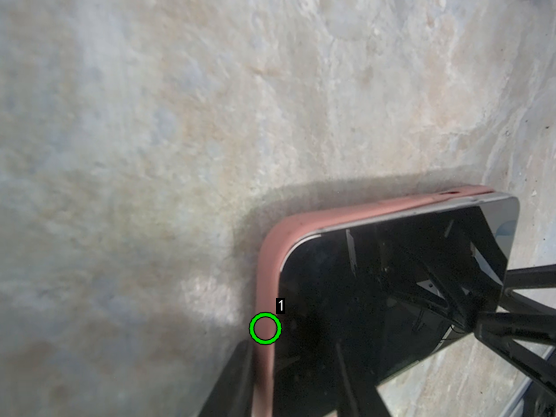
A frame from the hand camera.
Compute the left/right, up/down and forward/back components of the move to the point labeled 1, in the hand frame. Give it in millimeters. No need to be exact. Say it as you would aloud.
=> Left eight millimetres / up fourteen millimetres / back one millimetre
